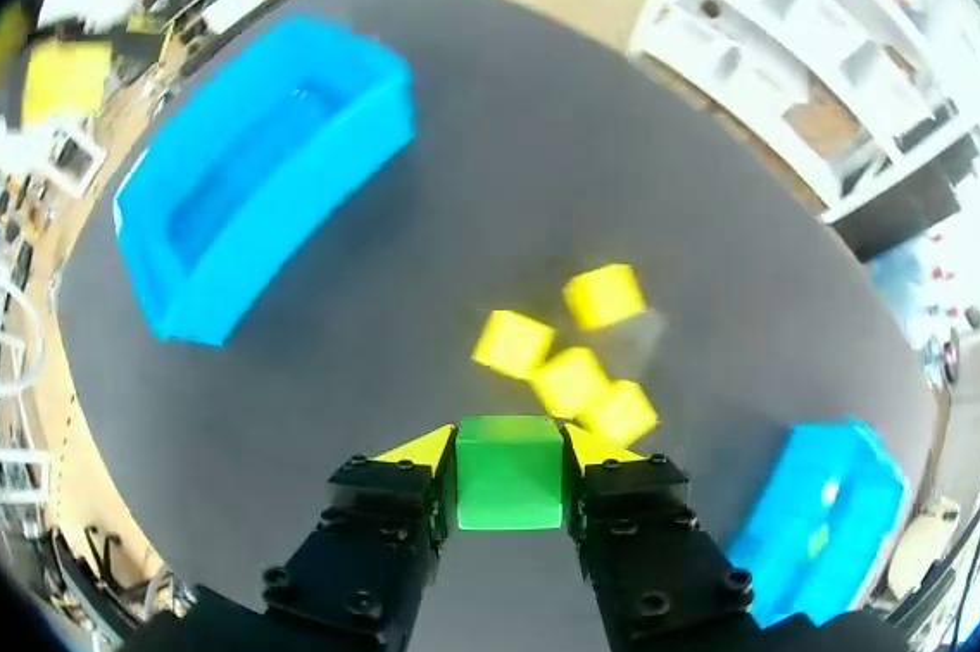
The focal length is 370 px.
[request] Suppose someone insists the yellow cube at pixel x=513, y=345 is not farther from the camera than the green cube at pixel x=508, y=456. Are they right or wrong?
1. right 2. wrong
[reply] 2
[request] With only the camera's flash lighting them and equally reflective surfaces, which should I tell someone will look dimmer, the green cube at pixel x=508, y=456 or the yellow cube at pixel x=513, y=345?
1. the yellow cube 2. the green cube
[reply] 1
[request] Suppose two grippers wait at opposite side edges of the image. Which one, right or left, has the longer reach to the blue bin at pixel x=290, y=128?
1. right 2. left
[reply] 1
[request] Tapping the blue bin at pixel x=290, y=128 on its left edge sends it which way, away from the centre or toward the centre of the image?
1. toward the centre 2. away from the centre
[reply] 1
